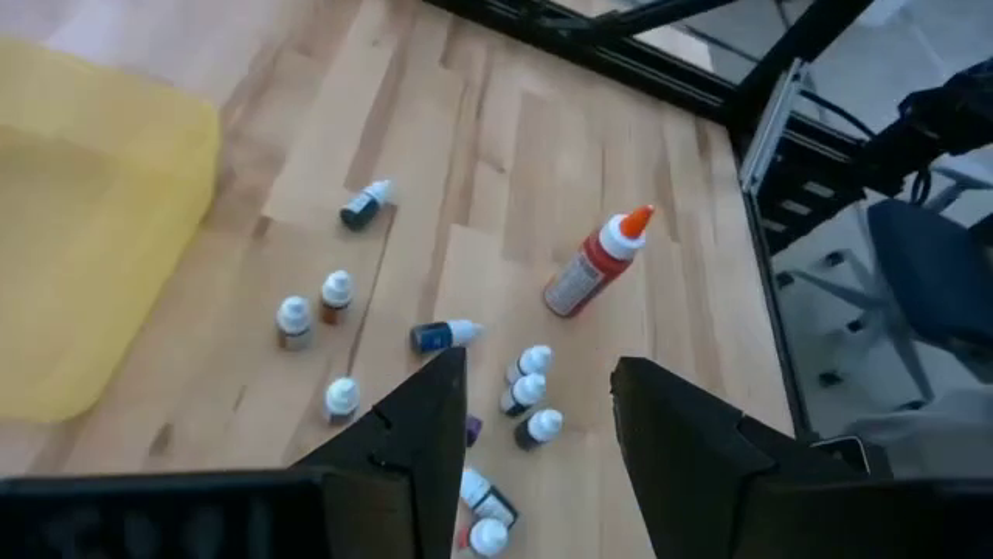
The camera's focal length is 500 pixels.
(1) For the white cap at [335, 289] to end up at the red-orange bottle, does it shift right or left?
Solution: right
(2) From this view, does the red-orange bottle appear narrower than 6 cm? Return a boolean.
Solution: true
